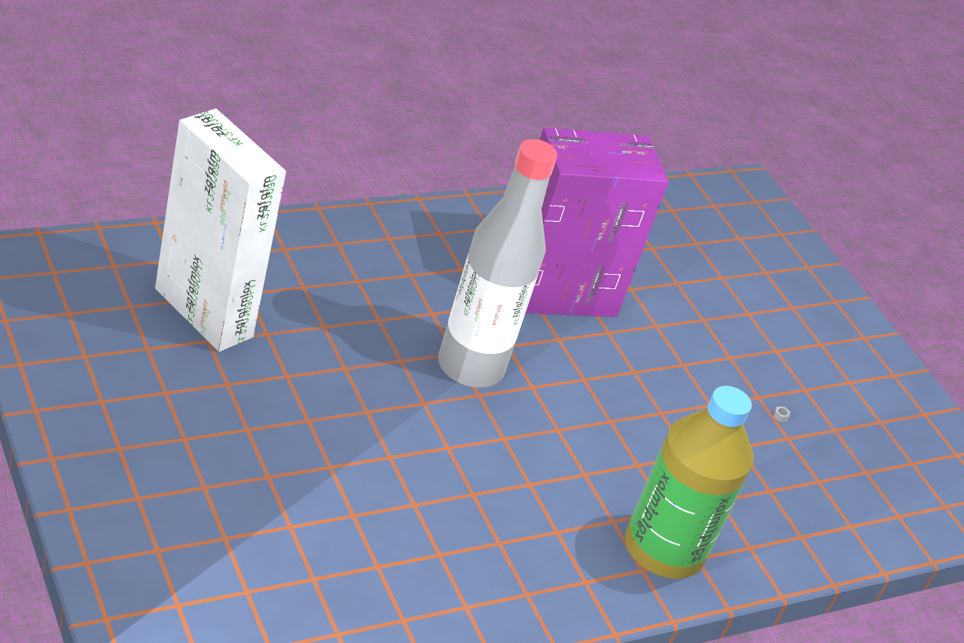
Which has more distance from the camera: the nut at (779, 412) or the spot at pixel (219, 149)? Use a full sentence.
Out of the spot at pixel (219, 149) and the nut at (779, 412), the one further from the camera is the nut at (779, 412).
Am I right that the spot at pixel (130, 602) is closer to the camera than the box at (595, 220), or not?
Yes
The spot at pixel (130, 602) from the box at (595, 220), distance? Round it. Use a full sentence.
The 3D distance between the spot at pixel (130, 602) and the box at (595, 220) comes to 0.5 metres.
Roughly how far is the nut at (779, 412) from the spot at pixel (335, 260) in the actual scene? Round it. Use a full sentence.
The Euclidean distance from the nut at (779, 412) to the spot at pixel (335, 260) measures 0.4 metres.
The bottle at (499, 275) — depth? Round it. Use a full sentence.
The camera's distance to the bottle at (499, 275) comes out to 1.4 metres.
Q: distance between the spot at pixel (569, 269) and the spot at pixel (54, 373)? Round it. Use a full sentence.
The distance from the spot at pixel (569, 269) to the spot at pixel (54, 373) is 0.5 metres.
